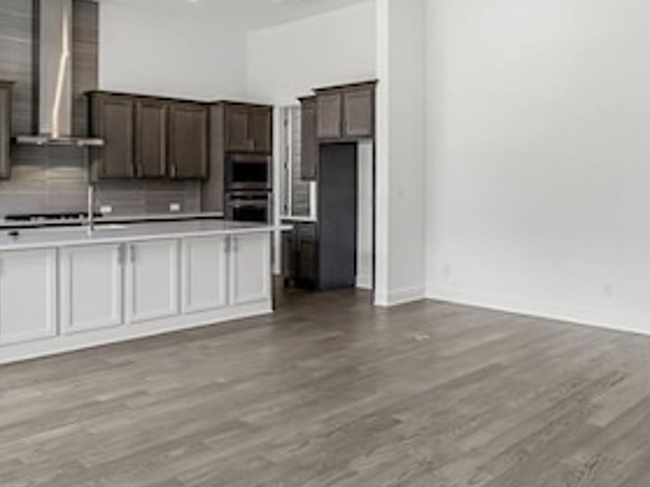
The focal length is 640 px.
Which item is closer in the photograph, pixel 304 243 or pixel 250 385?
pixel 250 385

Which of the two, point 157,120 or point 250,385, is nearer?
point 250,385

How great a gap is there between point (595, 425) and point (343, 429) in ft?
4.33

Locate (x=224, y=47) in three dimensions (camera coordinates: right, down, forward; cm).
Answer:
(-132, -277, 903)

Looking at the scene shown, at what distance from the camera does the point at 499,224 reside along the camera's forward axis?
240 inches

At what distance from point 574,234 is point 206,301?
334 centimetres

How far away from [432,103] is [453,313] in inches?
89.0

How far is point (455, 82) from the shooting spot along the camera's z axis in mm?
6372

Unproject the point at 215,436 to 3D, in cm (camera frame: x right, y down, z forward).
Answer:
(-51, 95, 342)

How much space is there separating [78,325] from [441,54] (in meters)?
4.19

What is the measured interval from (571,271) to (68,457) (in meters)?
4.14

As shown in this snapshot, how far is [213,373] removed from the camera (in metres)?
4.46

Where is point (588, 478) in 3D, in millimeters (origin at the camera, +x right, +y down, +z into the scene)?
(1160, 1018, 2707)

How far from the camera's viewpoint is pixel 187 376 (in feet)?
14.6

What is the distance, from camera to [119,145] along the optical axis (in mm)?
7899

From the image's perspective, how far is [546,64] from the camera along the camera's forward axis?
18.2ft

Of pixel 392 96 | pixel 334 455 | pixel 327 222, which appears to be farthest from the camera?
pixel 327 222

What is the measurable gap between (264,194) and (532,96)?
421cm

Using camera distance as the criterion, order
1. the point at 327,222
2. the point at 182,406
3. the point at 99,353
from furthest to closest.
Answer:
the point at 327,222 > the point at 99,353 > the point at 182,406

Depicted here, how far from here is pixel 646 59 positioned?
4796mm

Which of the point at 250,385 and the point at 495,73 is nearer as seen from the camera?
the point at 250,385

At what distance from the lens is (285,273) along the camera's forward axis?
8.20 m

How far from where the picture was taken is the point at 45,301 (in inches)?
200
